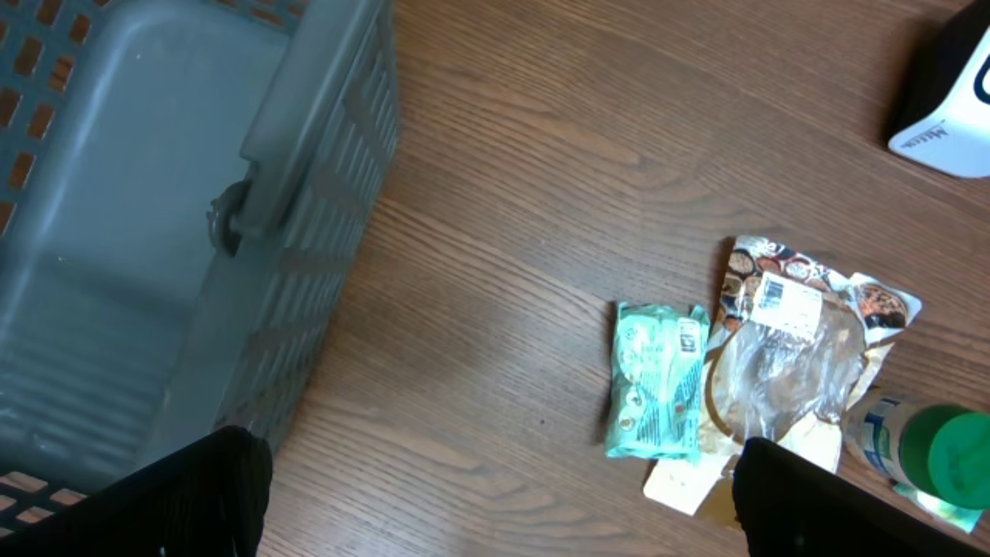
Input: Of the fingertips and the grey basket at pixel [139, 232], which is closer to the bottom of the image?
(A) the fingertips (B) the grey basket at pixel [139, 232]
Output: (A) the fingertips
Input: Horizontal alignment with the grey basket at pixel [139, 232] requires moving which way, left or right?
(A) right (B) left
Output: (B) left
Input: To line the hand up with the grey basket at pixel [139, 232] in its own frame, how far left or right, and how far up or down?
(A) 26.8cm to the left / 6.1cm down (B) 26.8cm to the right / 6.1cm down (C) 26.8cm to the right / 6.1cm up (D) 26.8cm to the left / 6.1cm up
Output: (A) 26.8cm to the left / 6.1cm down
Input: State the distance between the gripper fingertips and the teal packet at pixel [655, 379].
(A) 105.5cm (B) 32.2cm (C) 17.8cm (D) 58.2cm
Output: (B) 32.2cm
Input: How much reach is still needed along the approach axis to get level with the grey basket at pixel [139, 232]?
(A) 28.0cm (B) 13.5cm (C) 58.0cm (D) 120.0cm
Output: (A) 28.0cm
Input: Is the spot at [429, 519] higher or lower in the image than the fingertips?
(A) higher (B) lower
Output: (B) lower
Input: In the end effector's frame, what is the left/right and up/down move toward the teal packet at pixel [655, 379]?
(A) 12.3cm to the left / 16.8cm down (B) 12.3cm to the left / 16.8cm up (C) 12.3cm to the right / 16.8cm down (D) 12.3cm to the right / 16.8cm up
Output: (C) 12.3cm to the right / 16.8cm down
